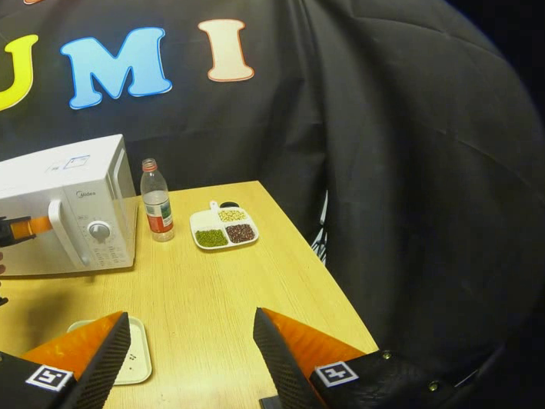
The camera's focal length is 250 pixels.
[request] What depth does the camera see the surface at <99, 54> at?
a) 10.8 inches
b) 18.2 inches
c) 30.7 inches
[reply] b
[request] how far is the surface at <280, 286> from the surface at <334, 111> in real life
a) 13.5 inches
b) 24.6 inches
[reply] b
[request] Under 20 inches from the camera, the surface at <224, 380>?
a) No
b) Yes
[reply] b
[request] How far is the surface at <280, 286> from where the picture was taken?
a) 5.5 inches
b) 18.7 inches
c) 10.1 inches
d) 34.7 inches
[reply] b
